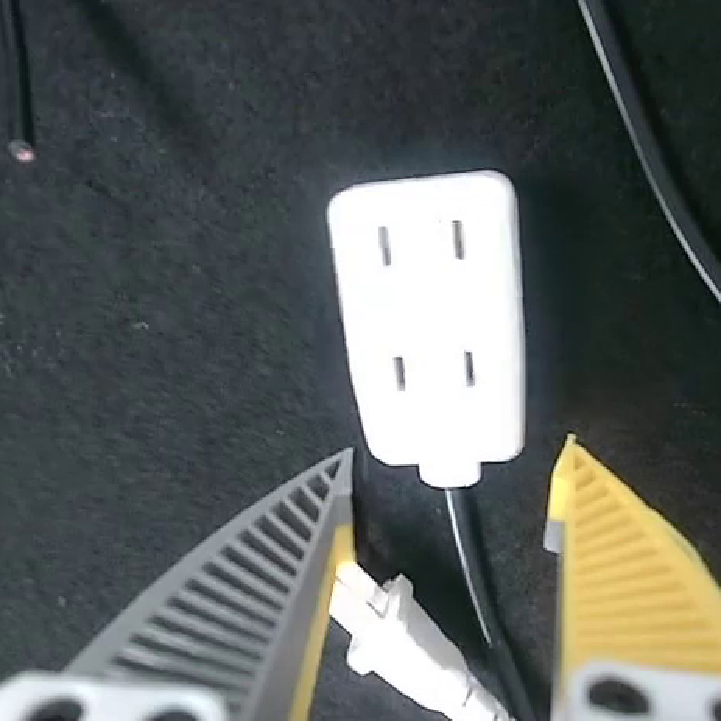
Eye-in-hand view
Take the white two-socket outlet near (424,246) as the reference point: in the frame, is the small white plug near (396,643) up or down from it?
down
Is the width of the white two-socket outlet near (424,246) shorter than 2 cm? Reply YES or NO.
NO
